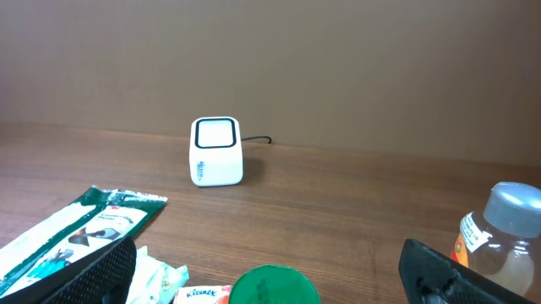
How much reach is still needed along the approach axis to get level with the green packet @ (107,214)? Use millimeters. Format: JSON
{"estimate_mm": 236}
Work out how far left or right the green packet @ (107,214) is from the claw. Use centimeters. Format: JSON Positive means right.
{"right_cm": -22.6}
